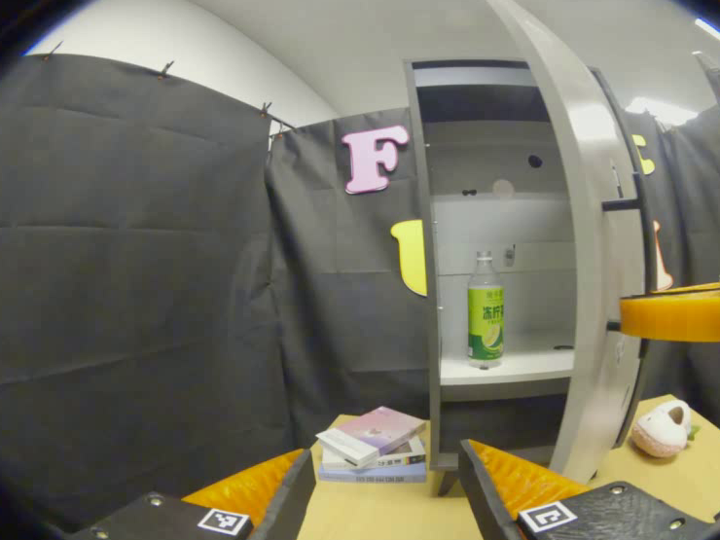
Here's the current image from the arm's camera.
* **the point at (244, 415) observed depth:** 96.8 centimetres
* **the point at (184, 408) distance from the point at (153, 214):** 69.8 centimetres
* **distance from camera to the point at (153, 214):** 80.9 centimetres
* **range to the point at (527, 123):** 65.9 centimetres
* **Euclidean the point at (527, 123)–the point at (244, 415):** 140.2 centimetres
